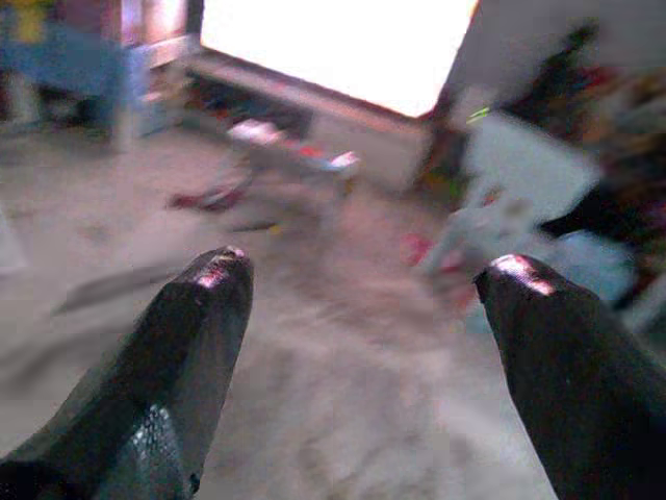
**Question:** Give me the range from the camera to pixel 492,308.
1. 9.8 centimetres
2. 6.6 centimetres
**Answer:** 1

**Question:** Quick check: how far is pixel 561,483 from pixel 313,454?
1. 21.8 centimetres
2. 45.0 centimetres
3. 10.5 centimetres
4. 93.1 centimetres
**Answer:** 4

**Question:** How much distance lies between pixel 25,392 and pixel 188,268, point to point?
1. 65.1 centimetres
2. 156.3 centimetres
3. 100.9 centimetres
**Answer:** 3

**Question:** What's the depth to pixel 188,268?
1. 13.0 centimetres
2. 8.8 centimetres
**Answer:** 2

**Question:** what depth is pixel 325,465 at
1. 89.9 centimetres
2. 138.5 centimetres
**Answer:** 1

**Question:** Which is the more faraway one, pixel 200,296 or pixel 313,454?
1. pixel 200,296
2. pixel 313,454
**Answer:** 2

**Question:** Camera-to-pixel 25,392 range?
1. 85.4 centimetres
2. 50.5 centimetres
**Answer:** 1

